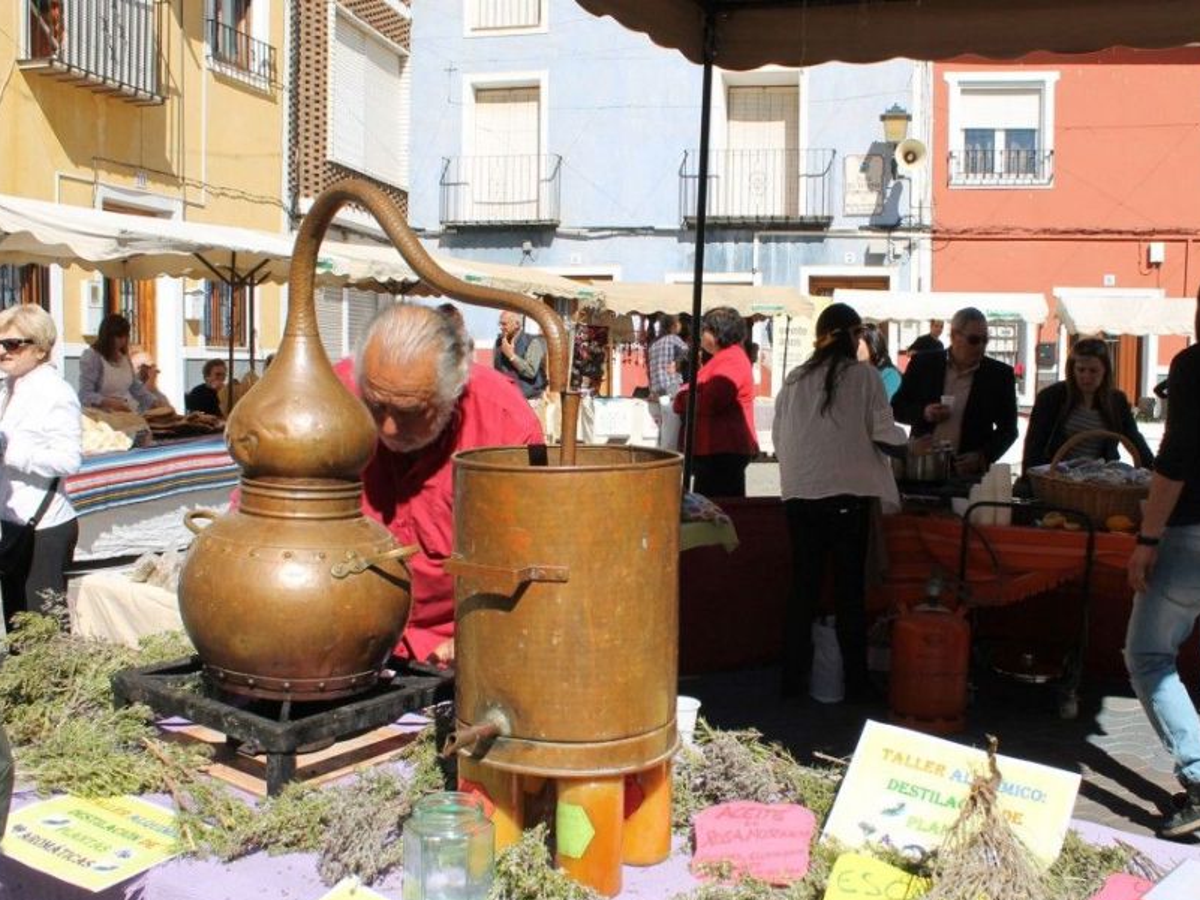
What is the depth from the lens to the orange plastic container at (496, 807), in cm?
150.1
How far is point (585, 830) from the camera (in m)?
1.456
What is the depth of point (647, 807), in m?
1.563
